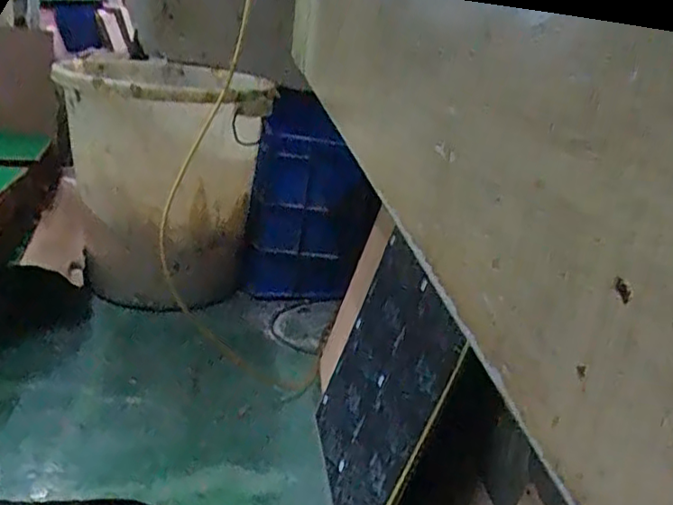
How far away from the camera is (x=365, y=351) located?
1.103 metres

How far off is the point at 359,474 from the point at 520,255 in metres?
0.848

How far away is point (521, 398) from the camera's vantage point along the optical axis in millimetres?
183

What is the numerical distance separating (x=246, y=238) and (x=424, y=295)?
84.2 centimetres

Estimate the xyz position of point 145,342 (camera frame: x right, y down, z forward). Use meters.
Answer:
(-0.466, 0.219, 1.536)

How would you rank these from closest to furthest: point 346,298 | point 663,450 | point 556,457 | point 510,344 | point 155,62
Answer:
point 663,450 < point 556,457 < point 510,344 < point 346,298 < point 155,62

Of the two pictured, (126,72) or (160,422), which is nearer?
(160,422)

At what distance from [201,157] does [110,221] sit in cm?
26.4

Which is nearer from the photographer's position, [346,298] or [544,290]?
[544,290]

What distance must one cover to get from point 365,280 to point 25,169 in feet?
2.806

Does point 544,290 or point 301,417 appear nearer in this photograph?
point 544,290

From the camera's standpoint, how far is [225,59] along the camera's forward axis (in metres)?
1.741

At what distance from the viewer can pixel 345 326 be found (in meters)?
1.477

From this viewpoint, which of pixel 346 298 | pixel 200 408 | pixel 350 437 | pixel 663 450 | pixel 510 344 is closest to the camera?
pixel 663 450

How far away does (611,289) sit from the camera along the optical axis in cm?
14.2

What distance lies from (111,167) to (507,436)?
1060mm

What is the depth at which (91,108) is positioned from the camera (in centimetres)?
139.5

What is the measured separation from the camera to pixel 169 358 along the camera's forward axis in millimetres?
1460

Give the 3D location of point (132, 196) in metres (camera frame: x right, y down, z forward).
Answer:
(-0.464, -0.128, 1.429)

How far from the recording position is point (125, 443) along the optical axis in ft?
3.677

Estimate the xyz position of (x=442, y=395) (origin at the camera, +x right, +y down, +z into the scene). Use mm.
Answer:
(138, 186, 820)

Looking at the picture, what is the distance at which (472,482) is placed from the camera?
804mm

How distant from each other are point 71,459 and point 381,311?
0.593m
